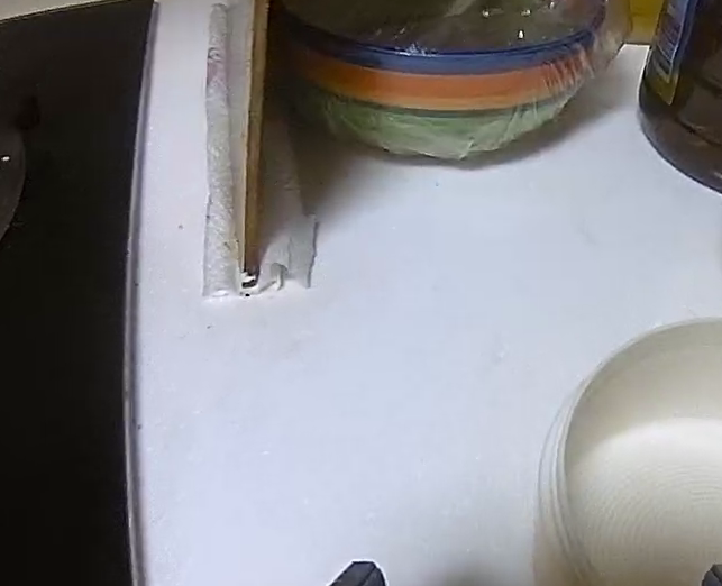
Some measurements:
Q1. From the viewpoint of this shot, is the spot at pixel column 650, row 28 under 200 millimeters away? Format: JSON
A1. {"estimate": false}

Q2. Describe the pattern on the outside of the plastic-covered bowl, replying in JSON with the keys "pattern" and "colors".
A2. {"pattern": "horizontal bands", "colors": ["blue", "orange", "green"]}

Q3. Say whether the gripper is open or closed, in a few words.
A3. It looks open.

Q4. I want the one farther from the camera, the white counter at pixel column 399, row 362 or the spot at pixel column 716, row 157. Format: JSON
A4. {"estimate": "spot at pixel column 716, row 157"}

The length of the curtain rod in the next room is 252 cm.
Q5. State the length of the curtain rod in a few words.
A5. 252 cm

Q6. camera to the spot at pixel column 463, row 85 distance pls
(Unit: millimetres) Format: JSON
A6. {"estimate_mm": 306}

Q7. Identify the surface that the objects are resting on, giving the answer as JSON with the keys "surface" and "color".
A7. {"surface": "countertop", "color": "white"}

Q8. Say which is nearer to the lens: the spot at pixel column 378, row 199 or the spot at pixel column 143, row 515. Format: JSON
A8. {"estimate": "spot at pixel column 143, row 515"}

